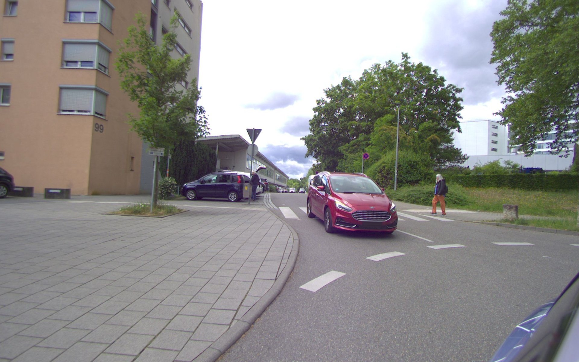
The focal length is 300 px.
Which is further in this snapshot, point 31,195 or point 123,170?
point 123,170

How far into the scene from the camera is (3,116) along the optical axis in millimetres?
18413

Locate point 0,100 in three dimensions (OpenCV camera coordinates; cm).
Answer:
(-1784, -465, 1870)

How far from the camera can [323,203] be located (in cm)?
880

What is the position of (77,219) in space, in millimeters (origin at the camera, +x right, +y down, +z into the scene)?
(-5562, 1084, 7988)

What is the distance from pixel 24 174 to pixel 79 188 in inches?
144

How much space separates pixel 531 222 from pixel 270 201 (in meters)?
11.6

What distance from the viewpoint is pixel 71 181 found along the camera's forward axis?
706 inches

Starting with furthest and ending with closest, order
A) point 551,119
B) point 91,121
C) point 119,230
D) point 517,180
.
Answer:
1. point 517,180
2. point 551,119
3. point 91,121
4. point 119,230

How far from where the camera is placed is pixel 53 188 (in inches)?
709

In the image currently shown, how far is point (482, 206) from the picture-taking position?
1487 cm

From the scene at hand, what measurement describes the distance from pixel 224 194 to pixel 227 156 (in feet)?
124

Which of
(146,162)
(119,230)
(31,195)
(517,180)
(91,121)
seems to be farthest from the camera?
(517,180)

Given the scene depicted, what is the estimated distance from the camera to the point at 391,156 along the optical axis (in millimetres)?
21735

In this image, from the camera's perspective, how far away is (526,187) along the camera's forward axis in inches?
908

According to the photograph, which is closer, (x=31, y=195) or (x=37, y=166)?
(x=31, y=195)

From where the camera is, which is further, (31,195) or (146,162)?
(146,162)

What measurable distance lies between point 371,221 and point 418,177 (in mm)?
14737

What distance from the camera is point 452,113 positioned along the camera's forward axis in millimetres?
32001

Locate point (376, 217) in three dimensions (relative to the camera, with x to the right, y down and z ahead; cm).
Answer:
(225, 96, 739)

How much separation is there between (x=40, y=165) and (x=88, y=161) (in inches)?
119

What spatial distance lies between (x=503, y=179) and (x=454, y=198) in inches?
579

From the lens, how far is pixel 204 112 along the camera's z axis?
12.0 meters
